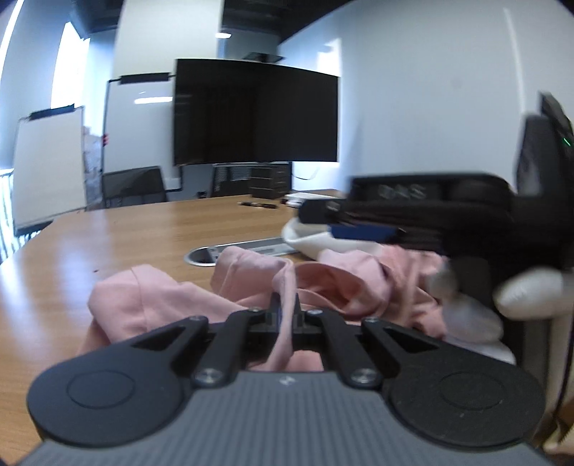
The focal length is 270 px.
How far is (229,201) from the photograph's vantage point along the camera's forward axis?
77.1cm

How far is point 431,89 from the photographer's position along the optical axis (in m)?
1.332

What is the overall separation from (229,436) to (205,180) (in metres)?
1.650

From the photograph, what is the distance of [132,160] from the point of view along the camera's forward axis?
131.4 centimetres

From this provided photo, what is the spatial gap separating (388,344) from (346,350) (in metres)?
0.014

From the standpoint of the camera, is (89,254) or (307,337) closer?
(307,337)

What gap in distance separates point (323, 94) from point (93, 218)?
1.645m

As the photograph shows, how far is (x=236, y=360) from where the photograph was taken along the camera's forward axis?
6.5 centimetres

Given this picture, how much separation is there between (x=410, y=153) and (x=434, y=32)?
0.889m

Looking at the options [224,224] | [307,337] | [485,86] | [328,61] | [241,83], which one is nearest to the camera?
[307,337]

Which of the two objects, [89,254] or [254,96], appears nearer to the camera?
[89,254]

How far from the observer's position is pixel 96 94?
2.261 metres

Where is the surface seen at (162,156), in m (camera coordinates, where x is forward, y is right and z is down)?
(1.396, -0.757, -0.458)

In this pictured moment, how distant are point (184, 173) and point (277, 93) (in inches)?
30.54

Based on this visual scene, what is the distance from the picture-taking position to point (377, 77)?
5.575 ft

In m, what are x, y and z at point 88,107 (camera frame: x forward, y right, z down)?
(2.260, -2.455, -1.531)

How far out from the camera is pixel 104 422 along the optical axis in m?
0.034

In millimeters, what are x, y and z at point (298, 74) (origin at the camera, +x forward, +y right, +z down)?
(1572, 51, -1081)

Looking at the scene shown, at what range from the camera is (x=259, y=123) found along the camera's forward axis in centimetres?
154.5

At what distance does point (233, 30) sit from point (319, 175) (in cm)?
246.0

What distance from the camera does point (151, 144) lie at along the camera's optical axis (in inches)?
53.20

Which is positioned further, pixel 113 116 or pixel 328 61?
pixel 328 61

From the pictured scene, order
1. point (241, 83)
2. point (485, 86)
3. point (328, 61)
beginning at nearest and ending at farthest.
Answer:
point (485, 86) < point (241, 83) < point (328, 61)
